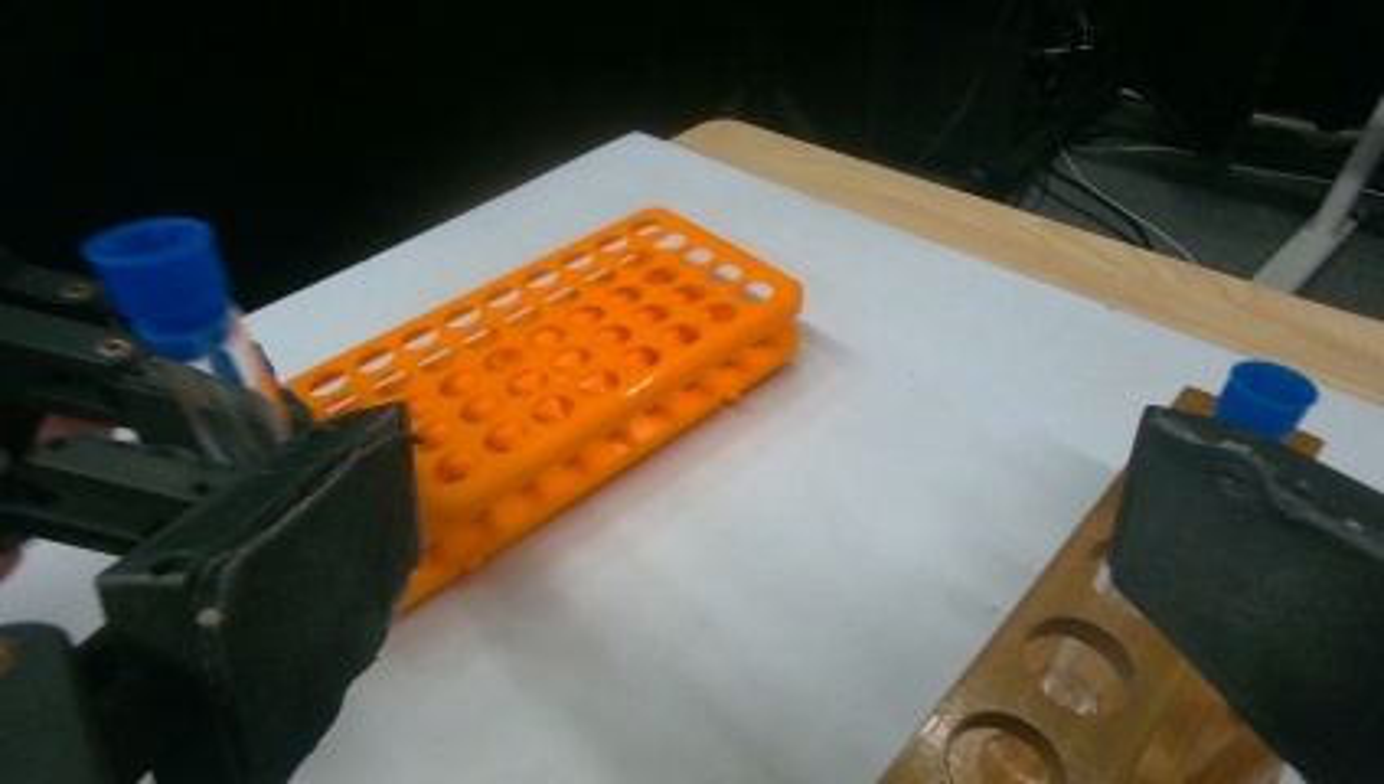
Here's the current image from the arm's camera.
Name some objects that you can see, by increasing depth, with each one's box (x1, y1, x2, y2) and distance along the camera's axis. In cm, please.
- wooden test tube rack: [881, 474, 1283, 784]; 15.8 cm
- orange test tube rack: [287, 209, 803, 611]; 31.3 cm

